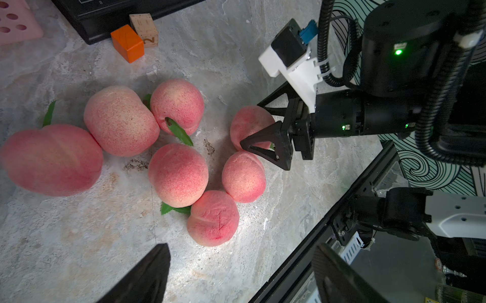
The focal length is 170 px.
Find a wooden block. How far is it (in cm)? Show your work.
Position in the image: (142, 23)
Endpoints: (137, 33), (154, 25)
Size in pixels = √((154 − 137)² + (33 − 25)²) = 19 px
True size ≈ 3.0 cm
Distance = focal length × true size / size in pixels = 170 × 3.0 / 19 = 26.8 cm
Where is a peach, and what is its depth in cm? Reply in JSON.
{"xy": [120, 122], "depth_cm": 19.5}
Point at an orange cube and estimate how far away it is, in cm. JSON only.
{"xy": [127, 41], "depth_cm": 24.5}
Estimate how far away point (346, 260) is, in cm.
39.8
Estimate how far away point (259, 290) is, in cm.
31.3
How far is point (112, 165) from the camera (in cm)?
24.5
